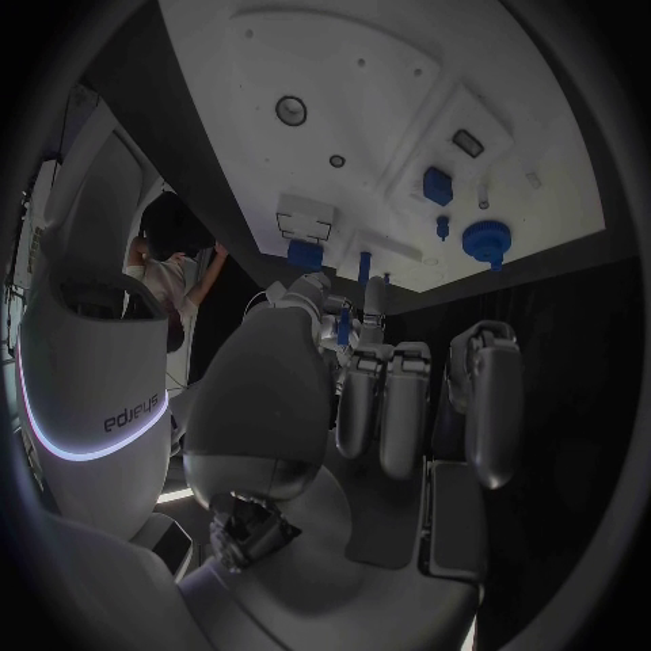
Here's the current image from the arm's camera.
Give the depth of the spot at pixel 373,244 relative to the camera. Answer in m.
0.23 m
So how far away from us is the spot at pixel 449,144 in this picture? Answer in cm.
8 cm
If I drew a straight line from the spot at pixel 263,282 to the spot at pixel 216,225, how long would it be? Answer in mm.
339 mm
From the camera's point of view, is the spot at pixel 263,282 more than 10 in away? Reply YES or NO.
YES
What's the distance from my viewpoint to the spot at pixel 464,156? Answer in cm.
9 cm
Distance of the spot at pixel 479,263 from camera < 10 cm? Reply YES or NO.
NO
